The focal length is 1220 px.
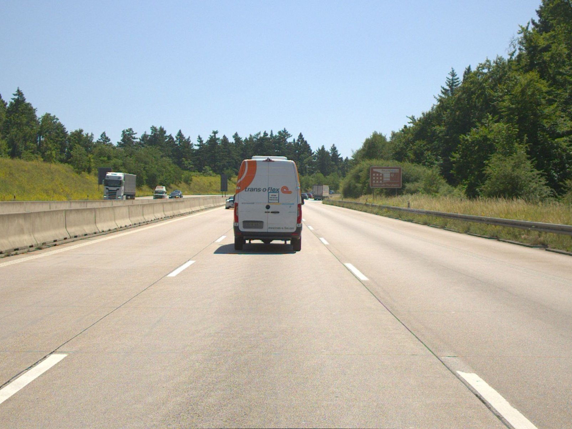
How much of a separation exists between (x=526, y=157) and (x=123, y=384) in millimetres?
67400

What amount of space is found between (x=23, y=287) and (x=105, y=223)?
91.8 ft

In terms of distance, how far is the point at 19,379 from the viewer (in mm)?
10292

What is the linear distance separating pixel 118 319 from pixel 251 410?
6.64 m

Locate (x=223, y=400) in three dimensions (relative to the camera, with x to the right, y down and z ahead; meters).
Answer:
(-0.48, 1.41, 9.36)

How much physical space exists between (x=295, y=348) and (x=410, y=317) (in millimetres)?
3927

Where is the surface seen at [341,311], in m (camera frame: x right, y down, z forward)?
(0.77, 1.33, 16.91)

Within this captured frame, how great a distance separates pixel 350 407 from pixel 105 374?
2373mm

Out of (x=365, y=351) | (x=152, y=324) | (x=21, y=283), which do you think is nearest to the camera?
(x=365, y=351)

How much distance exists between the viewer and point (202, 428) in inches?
322

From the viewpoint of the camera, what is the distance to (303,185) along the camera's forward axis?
3321cm

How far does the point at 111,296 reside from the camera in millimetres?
18804

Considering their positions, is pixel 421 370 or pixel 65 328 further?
pixel 65 328

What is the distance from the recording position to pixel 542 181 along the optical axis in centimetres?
7539

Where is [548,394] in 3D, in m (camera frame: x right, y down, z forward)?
(2.09, 1.43, 9.78)

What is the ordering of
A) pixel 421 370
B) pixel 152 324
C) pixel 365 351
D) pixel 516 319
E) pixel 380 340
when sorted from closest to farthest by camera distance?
pixel 421 370, pixel 365 351, pixel 380 340, pixel 152 324, pixel 516 319

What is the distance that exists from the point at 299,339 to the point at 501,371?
3.00 metres

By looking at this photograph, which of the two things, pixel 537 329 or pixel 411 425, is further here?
pixel 537 329

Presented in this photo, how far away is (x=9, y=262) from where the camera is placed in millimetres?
26810

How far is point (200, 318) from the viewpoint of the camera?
1558 cm

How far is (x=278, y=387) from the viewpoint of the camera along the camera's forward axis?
9.97 m

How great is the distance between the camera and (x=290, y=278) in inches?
928

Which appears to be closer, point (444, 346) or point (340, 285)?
point (444, 346)
